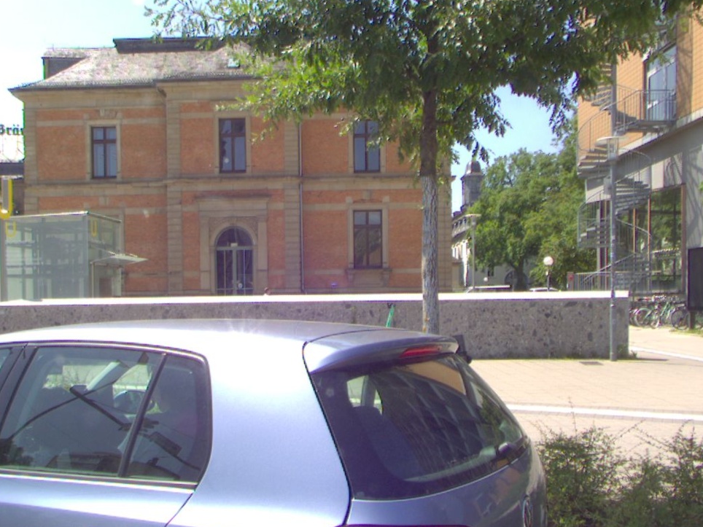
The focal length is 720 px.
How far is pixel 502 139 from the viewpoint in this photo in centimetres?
574

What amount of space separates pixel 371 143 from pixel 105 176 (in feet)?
101

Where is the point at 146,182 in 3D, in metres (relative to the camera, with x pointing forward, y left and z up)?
(33.01, 9.65, 3.65)

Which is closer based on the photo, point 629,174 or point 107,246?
point 107,246

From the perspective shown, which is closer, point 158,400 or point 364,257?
point 158,400

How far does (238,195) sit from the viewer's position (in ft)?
107

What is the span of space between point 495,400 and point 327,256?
3082 cm

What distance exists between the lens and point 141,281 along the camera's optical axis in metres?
32.9

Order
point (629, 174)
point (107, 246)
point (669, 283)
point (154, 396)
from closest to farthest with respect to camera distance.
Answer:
point (154, 396), point (107, 246), point (629, 174), point (669, 283)

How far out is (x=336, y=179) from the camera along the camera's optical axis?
109 feet

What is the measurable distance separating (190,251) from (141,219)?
2958 millimetres

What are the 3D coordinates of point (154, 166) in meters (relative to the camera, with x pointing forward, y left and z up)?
(33.20, 9.27, 4.37)

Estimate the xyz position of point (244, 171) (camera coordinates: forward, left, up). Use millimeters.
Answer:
(38735, 5850, 4784)

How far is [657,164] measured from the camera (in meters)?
32.2

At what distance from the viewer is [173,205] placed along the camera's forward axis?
32.3 meters

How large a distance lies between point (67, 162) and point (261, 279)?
10676 mm

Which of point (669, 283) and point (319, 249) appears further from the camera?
point (669, 283)

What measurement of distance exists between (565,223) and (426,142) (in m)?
62.1

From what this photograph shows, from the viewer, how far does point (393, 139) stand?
19.2 ft

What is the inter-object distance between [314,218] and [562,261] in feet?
49.8

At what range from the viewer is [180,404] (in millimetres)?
3278

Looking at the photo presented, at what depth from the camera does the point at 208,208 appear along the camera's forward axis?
1275 inches

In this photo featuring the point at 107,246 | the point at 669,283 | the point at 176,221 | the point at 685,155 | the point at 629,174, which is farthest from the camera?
the point at 669,283
